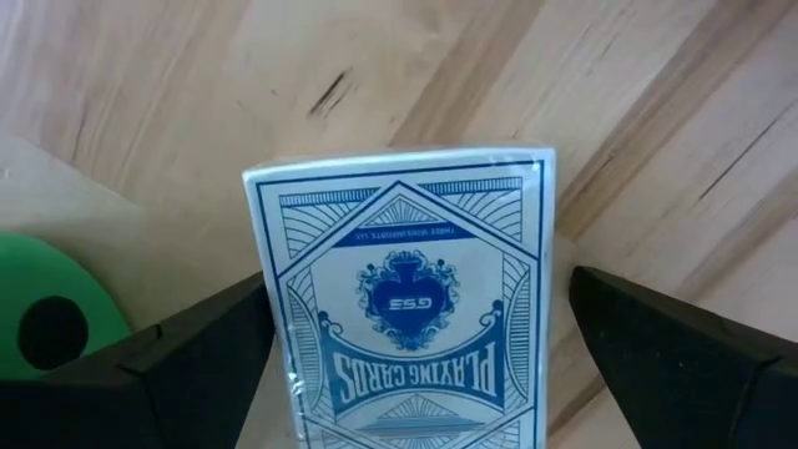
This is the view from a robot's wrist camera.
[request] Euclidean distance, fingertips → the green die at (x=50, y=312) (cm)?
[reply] 9.3
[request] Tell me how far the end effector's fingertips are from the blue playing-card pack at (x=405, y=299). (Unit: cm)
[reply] 1.8
